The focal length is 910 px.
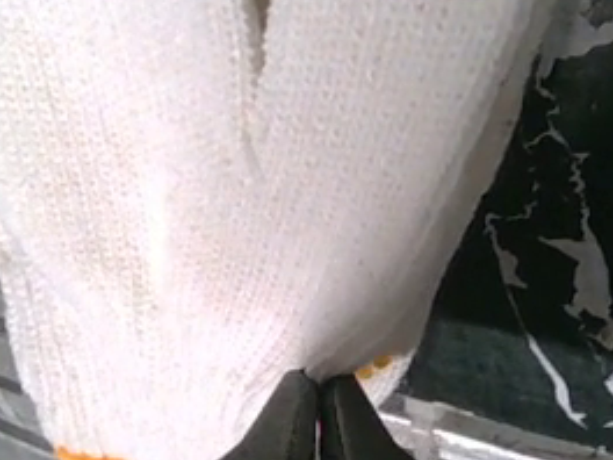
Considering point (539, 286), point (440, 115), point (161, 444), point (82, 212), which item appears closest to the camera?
point (440, 115)

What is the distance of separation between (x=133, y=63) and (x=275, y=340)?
0.049m

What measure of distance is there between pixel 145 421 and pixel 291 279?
0.070 metres

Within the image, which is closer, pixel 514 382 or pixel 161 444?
pixel 514 382

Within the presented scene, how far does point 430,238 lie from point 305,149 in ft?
0.068

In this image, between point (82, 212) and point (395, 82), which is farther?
point (82, 212)

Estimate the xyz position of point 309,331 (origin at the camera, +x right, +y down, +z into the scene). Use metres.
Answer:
(0.001, 0.016, 0.143)

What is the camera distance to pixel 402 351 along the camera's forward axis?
0.484 ft

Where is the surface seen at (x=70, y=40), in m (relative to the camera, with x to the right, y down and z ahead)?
(-0.036, -0.029, 0.140)

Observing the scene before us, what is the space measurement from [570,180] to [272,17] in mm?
45

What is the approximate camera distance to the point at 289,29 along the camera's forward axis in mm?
114

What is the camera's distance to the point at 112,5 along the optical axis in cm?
13.1

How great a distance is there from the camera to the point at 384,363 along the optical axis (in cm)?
14.7

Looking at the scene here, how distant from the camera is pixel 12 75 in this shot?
0.494 feet

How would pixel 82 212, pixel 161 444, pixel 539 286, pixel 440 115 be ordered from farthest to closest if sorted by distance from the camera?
pixel 161 444
pixel 82 212
pixel 539 286
pixel 440 115

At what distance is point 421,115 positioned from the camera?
0.110 metres

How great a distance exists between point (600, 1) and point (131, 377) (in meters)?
0.121

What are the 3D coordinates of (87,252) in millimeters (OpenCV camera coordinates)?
(-41, 4, 170)

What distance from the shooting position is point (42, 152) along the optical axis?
6.24 inches

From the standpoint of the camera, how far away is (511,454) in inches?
6.59

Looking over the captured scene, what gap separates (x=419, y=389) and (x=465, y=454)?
1.7cm

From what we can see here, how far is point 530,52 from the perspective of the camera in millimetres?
105

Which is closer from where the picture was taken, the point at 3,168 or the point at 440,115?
the point at 440,115
